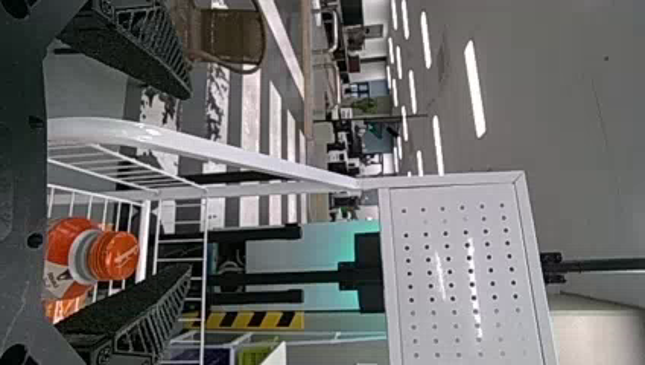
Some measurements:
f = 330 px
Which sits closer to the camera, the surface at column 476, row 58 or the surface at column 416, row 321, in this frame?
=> The surface at column 416, row 321.
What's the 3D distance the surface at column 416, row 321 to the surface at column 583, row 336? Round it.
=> 202 cm
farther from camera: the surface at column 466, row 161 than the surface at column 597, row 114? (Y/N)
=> Y
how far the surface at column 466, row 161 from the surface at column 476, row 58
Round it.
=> Best guess: 135 cm.
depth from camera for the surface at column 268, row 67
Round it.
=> The depth is 451 cm.
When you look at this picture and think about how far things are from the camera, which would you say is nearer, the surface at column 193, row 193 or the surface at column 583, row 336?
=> It's the surface at column 193, row 193.
